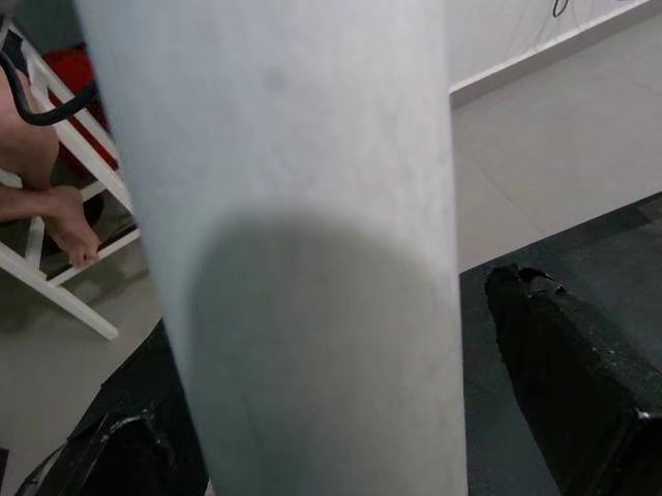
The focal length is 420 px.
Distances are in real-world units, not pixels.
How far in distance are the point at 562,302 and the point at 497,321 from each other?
1.6 cm

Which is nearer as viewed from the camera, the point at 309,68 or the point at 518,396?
the point at 309,68

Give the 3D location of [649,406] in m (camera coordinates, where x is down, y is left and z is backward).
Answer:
(0.022, -0.043, -0.056)

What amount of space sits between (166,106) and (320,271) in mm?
30

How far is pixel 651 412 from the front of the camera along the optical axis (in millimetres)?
55

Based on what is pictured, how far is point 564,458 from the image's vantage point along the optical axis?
0.227ft

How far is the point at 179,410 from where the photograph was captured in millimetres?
64

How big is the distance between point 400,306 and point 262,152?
2.8 centimetres

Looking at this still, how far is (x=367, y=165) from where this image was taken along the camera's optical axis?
5.5 centimetres

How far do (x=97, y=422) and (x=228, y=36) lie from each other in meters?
0.056

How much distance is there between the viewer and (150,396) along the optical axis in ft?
0.206

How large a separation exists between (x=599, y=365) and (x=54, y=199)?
113.5 cm

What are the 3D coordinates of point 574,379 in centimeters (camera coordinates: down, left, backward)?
(2.1, -3.9, -6.6)

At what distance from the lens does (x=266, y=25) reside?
5.2 centimetres

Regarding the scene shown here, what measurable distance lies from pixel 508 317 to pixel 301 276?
0.052m

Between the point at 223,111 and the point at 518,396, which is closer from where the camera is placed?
the point at 223,111

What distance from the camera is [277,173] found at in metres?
0.056

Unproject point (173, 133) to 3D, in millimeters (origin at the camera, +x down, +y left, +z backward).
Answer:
(-15, 21, -56)

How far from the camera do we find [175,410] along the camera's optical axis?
64 mm

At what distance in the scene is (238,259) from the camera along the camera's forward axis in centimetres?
5.6

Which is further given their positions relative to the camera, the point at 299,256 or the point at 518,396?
the point at 518,396
